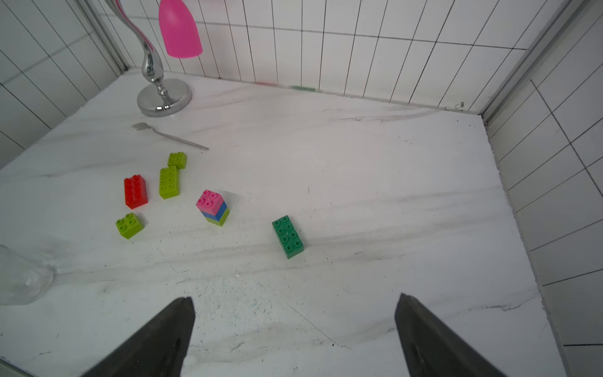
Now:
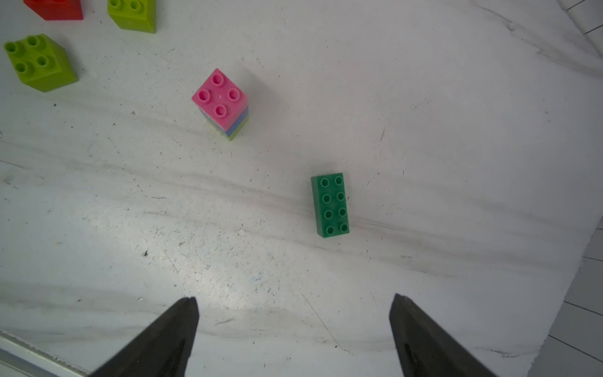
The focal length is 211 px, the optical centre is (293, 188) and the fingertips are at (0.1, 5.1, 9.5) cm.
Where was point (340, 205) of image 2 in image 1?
[291, 231]
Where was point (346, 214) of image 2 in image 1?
[297, 235]
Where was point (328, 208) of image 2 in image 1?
[283, 235]
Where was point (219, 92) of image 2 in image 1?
[207, 197]
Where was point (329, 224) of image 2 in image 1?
[287, 244]
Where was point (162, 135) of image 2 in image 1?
[185, 237]
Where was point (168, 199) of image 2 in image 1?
[190, 270]
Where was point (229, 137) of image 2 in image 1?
[220, 223]
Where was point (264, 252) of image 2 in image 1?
[254, 283]
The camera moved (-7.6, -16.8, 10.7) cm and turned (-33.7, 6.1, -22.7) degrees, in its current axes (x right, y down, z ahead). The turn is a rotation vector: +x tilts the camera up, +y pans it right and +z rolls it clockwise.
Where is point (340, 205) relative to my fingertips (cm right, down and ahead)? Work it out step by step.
In image 1: (291, 231)
Lens distortion: small
With the camera's turn undone = (291, 231) rotated by (33.7, -6.1, 22.7) degrees = (276, 96)
Shift in y = 96 − 205 = -109 px
Pixels from centre = 96 − 188 = -92 px
Depth = (focal length × move down − pixels from centre × move ahead) ÷ shift = (211 × (-16.8) − (-92) × 10.7) ÷ (-109) = (-3544.8 − (-984.4)) ÷ (-109) = -2560.4 ÷ (-109) = 23.5 cm
Right of the camera = (x − centre x) × depth ÷ focal length = (340 − 293) × 23.5 ÷ 211 = 5.2 cm
Down from the camera = (y − centre y) × depth ÷ focal length = (205 − 188) × 23.5 ÷ 211 = 1.9 cm
From the fingertips = (right, down, depth) − fingertips = (5.2, 1.9, 23.5) − (0.1, 5.1, 9.5) = (5.1, -3.2, 14.0) cm
Would closing now pinch that exact spot? no
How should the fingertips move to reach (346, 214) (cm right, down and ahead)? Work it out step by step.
In image 1: (297, 235)
Lens distortion: small
With the camera's turn undone = (297, 235) rotated by (33.7, -6.1, 22.7) degrees = (281, 103)
Shift in y = 103 − 214 = -111 px
Pixels from centre = 103 − 188 = -85 px
Depth = (focal length × move down − pixels from centre × move ahead) ÷ shift = (211 × (-16.8) − (-85) × 10.7) ÷ (-111) = (-3544.8 − (-909.5)) ÷ (-111) = -2635.3 ÷ (-111) = 23.7 cm
Right of the camera ≈ 6.0 cm
Down from the camera ≈ 2.7 cm
From the fingertips = (right, down, depth) − fingertips = (6.0, 2.7, 23.7) − (0.1, 5.1, 9.5) = (5.9, -2.4, 14.2) cm
Would closing now pinch that exact spot? no
